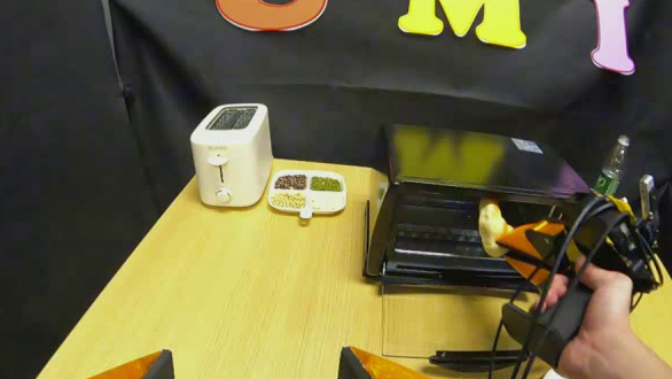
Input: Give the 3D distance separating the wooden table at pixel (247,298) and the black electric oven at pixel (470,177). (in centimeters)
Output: approx. 34.0 centimeters
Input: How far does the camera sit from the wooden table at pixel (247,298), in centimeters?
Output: approx. 46.0 centimeters
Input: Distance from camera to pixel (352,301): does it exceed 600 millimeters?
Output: no
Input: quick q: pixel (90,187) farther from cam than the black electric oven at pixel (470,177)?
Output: yes
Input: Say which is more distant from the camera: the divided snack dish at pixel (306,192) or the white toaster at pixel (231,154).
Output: the divided snack dish
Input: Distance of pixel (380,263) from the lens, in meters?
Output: approx. 0.488 meters
